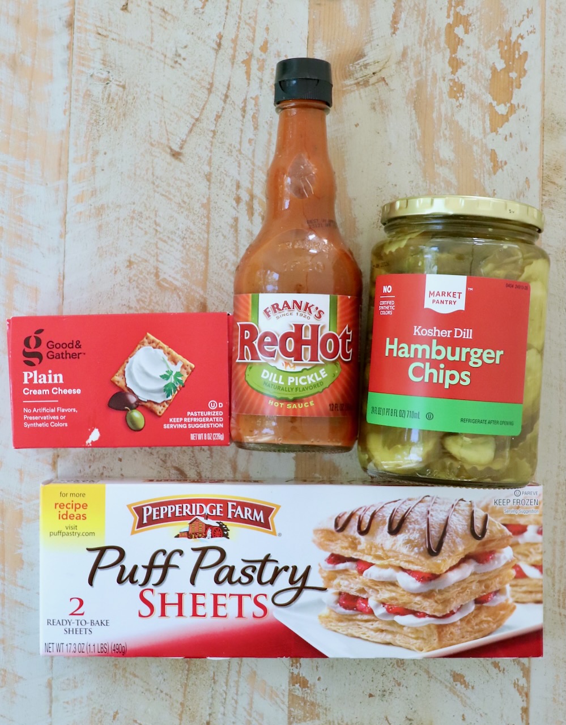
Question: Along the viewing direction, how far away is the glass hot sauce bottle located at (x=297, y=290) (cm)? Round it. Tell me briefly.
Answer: Estimated at 48 cm.

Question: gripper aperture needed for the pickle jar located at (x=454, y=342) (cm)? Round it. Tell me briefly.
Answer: Maybe 9 cm.

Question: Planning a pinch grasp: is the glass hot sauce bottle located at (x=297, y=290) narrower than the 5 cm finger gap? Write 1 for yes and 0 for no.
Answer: 0

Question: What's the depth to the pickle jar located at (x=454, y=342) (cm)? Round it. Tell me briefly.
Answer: About 47 cm.

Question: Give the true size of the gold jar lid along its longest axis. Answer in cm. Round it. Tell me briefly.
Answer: Best guess, 8 cm.

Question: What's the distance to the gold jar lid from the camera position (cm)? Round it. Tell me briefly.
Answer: It's 47 cm away.

